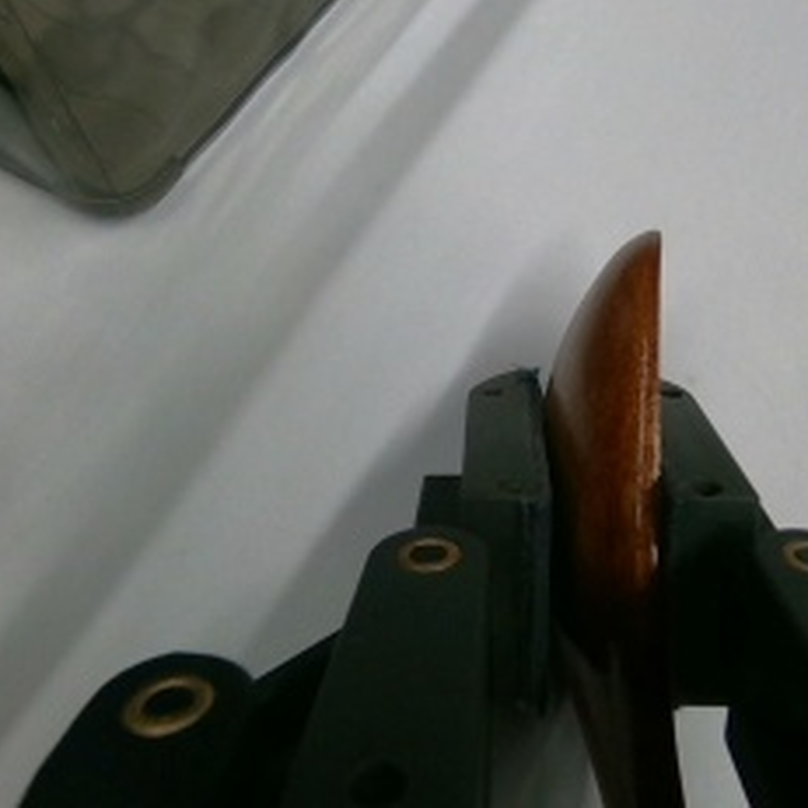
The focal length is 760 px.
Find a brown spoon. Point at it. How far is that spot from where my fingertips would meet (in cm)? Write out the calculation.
Where the fingertips would meet: pixel (572, 439), depth ≈ 11.4 cm
Brown spoon: pixel (606, 379), depth ≈ 8.3 cm
Forward = object depth - fingertip depth = 8.3 - 11.4 = -3.1 cm
Right of the fingertips ≈ 0.1 cm
Down from the fingertips ≈ -0.8 cm
Straight-line distance = √(forward² + right² + down²) = √((-3.1)² + 0.1² + (-0.8)²) = 3.2 cm
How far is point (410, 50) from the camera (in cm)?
14.6
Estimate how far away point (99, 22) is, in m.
0.093
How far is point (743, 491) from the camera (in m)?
0.076
